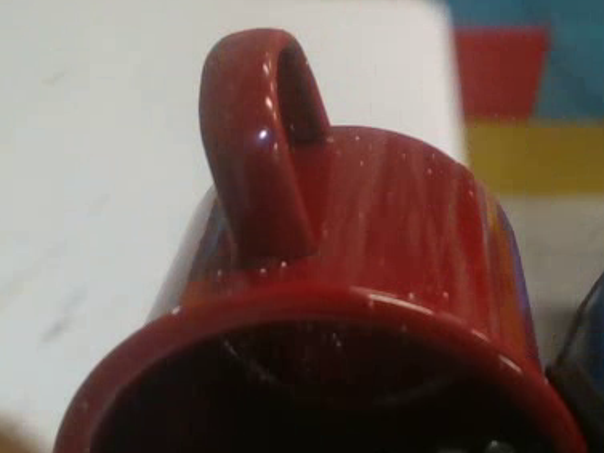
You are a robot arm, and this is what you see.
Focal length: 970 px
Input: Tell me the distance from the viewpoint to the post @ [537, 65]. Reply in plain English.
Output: This image doesn't seem to have a post in it.
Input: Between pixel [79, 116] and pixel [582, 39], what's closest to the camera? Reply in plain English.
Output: Between pixel [582, 39] and pixel [79, 116], the nearer to the camera turns out to be pixel [79, 116].
